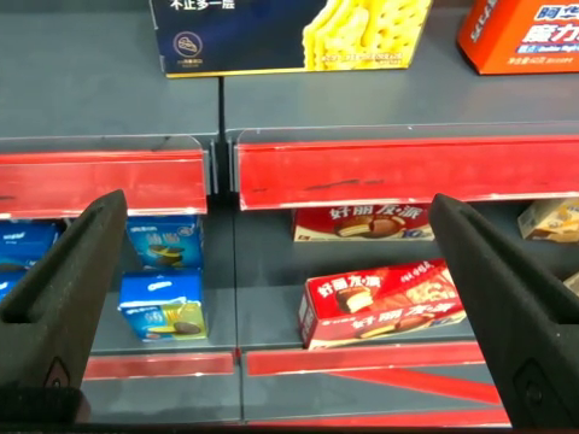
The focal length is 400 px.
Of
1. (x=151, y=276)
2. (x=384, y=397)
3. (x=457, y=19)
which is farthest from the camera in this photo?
(x=384, y=397)

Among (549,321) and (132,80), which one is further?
(132,80)

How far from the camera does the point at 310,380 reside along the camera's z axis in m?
0.567

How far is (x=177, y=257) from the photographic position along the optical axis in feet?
1.823

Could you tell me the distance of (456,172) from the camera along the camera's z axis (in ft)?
0.779

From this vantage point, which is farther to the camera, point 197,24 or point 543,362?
point 197,24

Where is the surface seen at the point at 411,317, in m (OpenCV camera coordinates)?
(0.157, 0.131, 0.527)

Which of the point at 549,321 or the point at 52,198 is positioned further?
the point at 52,198

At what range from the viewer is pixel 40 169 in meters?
0.206

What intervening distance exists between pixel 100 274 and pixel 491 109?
0.236 m

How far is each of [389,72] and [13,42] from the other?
0.256 m

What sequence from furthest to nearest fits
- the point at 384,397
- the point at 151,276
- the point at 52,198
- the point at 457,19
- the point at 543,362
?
the point at 384,397, the point at 151,276, the point at 457,19, the point at 52,198, the point at 543,362

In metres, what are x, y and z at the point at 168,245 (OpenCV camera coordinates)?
(-0.169, 0.039, 0.533)

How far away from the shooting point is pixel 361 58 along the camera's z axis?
251mm

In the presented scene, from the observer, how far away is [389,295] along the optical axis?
1.624 feet

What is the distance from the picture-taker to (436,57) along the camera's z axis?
0.897ft

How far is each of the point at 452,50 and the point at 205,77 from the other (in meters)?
0.170

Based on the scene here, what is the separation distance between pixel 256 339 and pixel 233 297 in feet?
0.232

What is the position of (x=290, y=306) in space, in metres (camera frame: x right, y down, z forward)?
(-0.001, 0.132, 0.582)

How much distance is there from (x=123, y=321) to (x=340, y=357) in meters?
0.310

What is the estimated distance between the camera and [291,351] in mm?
557

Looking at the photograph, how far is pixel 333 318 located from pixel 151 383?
0.279 m

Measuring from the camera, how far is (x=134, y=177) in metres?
0.214
